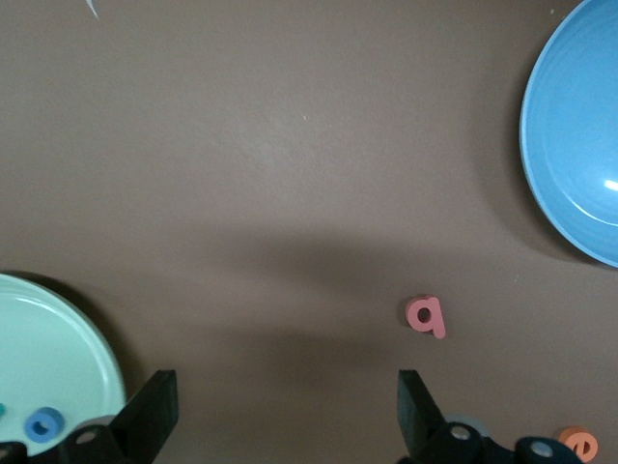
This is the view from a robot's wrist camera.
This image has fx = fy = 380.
What's the range from the camera to the surface at x=160, y=302 (cm)? Number only.

28.2

Estimate the camera's range to the surface at x=286, y=204. Give it in cm. Number only.

27.4

What depth does the camera see the surface at x=260, y=419 at (cm)? Number only.

29.3

Say how far the surface at x=260, y=419 is from the surface at x=171, y=74. Give it in cm. Number only.

26.6

How far does the camera sit from the surface at x=109, y=401 (cm)? Number only.

27.8

